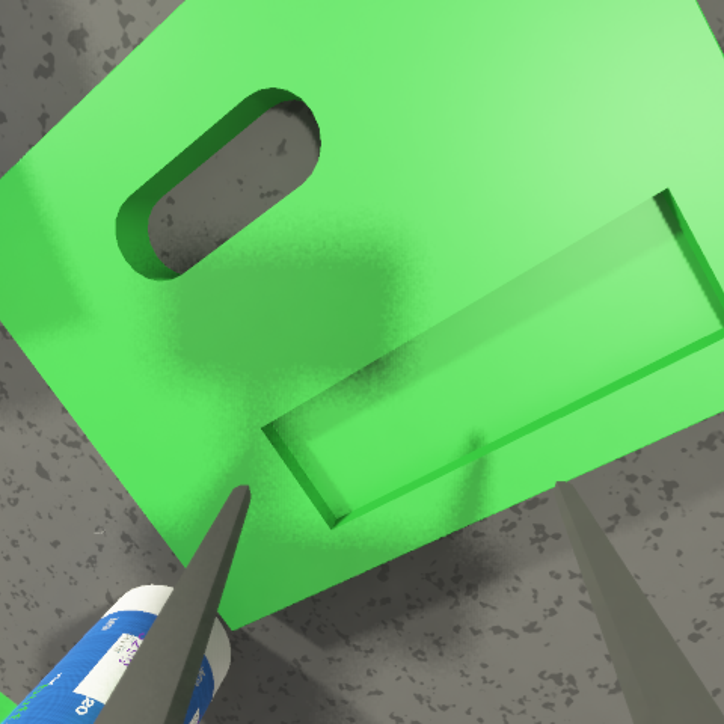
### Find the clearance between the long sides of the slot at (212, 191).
2.8 centimetres

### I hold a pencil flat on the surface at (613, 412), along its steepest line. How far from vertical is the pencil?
90 degrees

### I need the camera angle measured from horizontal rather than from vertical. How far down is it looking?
70 degrees

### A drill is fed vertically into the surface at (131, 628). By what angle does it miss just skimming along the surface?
0 degrees

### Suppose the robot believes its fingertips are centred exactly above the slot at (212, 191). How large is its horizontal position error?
9.0 centimetres

